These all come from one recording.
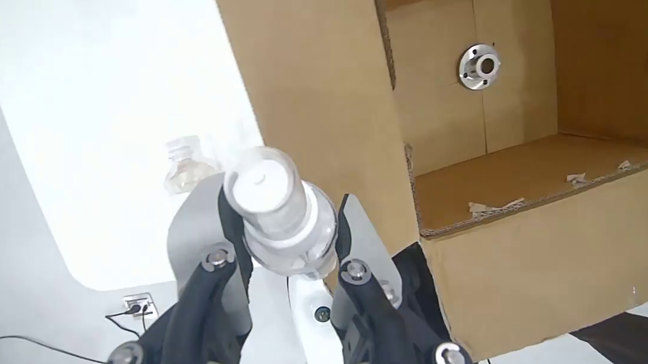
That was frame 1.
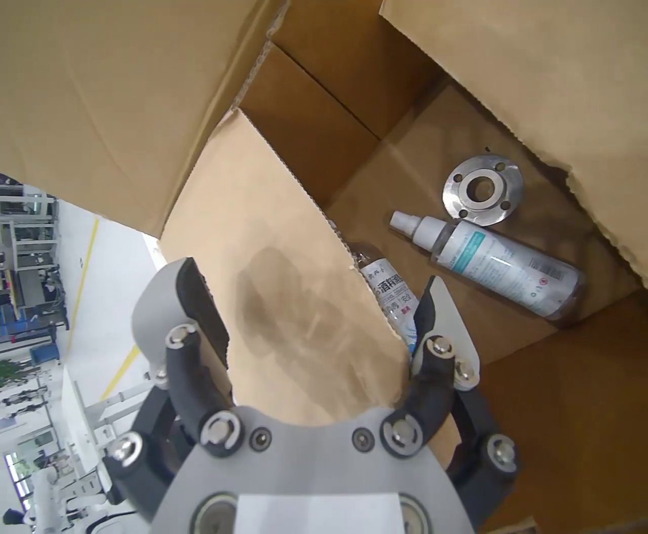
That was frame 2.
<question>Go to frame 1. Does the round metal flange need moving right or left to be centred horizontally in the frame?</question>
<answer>Left.</answer>
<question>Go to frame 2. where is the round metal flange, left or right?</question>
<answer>Right.</answer>
